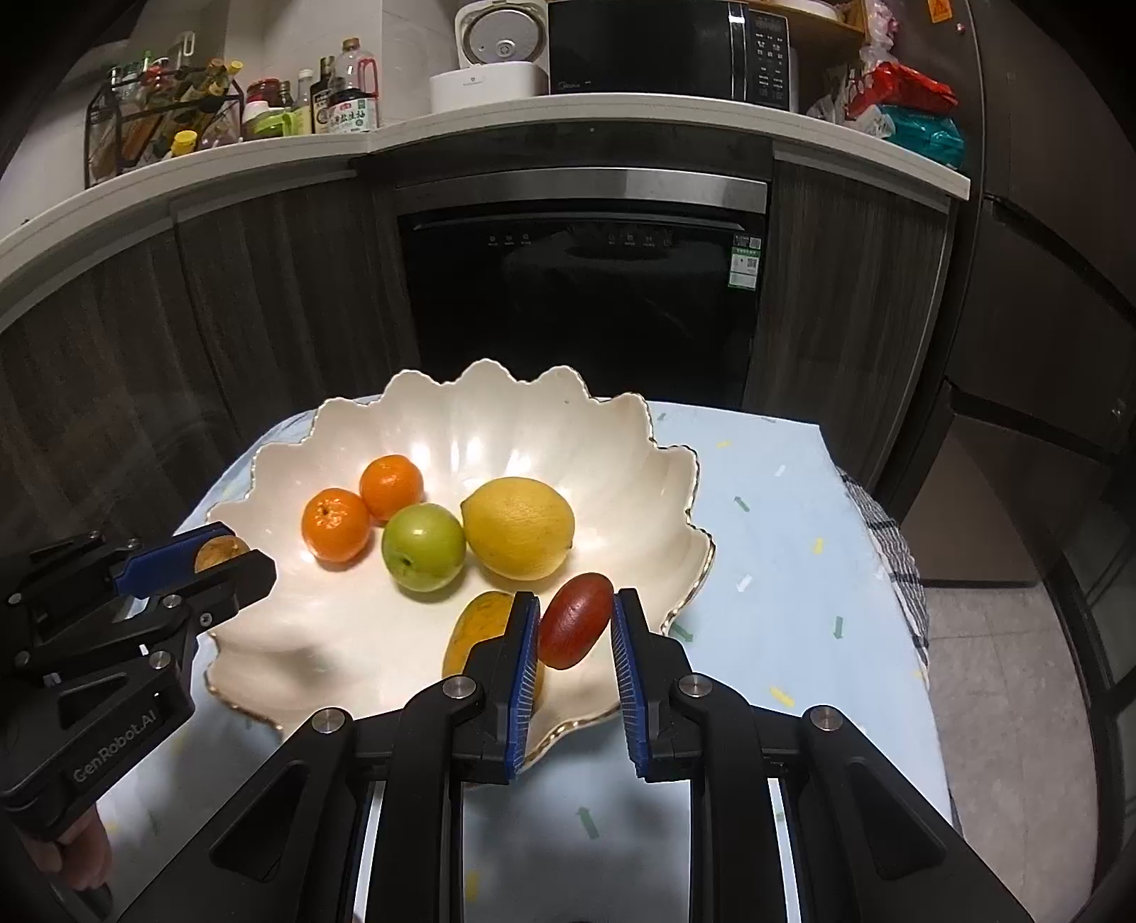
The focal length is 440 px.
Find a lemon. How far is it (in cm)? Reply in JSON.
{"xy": [518, 524], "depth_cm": 21.4}
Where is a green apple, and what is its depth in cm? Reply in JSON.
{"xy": [424, 539], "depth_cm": 21.5}
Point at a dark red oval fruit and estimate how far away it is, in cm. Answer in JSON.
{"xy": [577, 613], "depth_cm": 11.1}
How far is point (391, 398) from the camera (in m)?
0.305
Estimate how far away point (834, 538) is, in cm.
25.7
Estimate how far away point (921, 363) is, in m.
0.571
